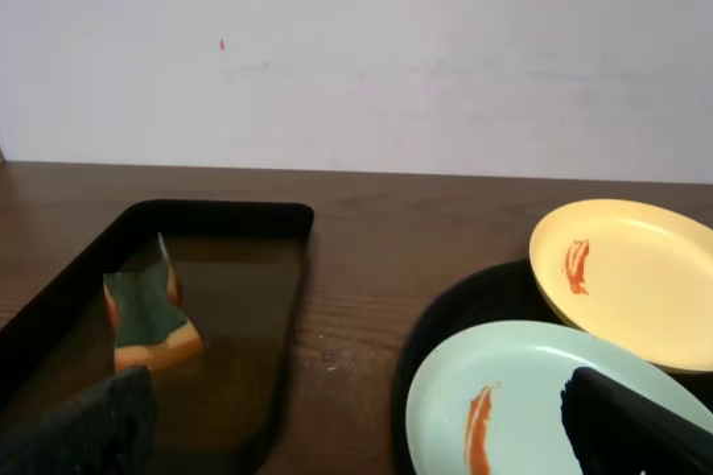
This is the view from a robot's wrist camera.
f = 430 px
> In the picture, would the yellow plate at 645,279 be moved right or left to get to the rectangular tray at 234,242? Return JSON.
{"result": "left"}
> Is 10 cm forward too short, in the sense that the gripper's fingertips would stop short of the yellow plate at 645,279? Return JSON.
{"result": true}
